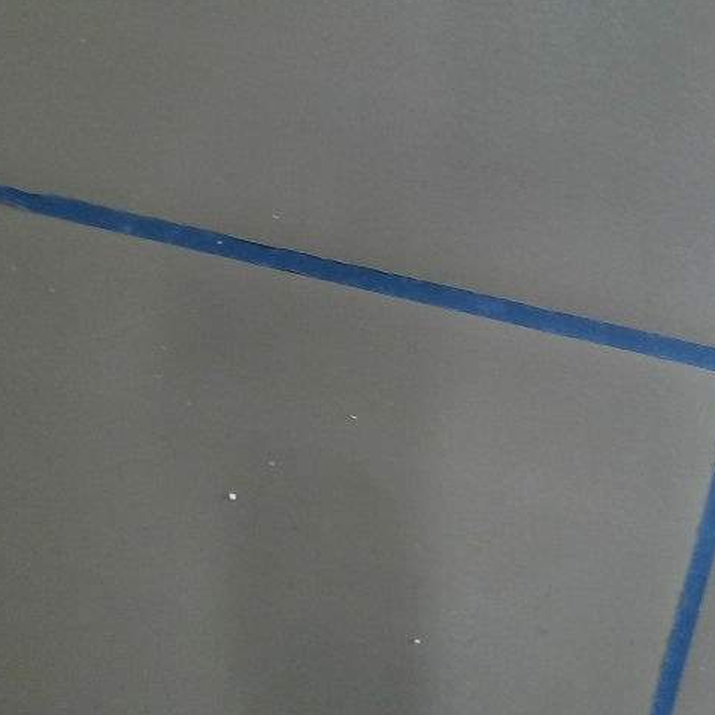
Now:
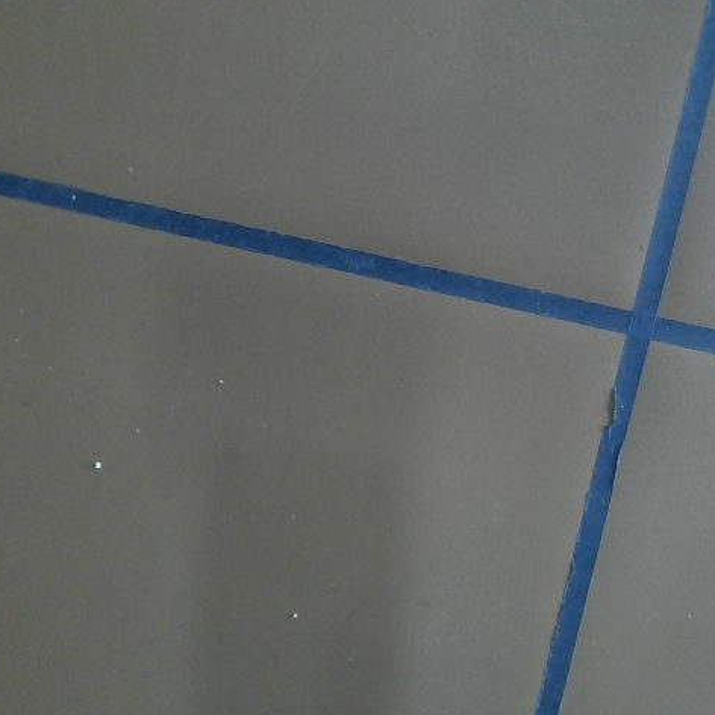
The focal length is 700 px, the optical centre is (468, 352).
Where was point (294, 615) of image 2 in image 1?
[416, 641]
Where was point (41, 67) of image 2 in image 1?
[191, 119]
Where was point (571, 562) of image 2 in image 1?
[683, 591]
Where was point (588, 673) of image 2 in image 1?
[697, 695]
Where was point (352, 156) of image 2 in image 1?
[484, 207]
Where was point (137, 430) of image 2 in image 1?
[273, 462]
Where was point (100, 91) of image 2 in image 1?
[248, 142]
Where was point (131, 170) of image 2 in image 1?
[275, 217]
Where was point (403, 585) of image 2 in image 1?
[523, 611]
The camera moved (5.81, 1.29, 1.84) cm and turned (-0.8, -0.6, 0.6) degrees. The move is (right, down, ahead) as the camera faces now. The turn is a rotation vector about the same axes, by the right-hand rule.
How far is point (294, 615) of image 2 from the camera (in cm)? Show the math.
In image 1: (416, 641)
Lens distortion: small
Without the rotation = (416, 641) rotated by (0.8, 0.6, -0.6) degrees = (427, 630)
Disparity in x = 427 - 294 = 133 px
Pixels from centre = 427 - 468 = -41 px
Depth = (focal length * move right - pixels from centre * move ahead) / disparity = (700 * 5.81 - (-41) * 1.84) / 133 = (4067 - (-75.44)) / 133 = 4142.44 / 133 = 31.1 cm
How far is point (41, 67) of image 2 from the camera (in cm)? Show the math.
In image 1: (191, 119)
Lens distortion: small
Without the rotation = (191, 119) rotated by (0.8, 0.6, -0.6) degrees = (196, 112)
Disparity in x = 196 - 41 = 155 px
Pixels from centre = 196 - 468 = -272 px
Depth = (focal length * move right - pixels from centre * move ahead) / disparity = (700 * 5.81 - (-272) * 1.84) / 155 = (4067 - (-500.48)) / 155 = 4567.48 / 155 = 29.5 cm
